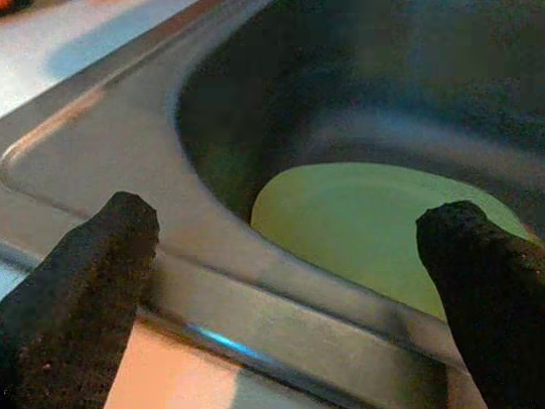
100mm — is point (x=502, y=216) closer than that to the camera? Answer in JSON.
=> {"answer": false}
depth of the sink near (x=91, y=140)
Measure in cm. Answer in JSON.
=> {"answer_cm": 14.5}
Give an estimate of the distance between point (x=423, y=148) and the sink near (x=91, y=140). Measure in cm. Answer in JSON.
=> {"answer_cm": 36.0}
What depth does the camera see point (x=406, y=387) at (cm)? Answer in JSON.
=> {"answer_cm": 8.9}
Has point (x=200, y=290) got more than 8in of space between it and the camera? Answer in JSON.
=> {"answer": false}
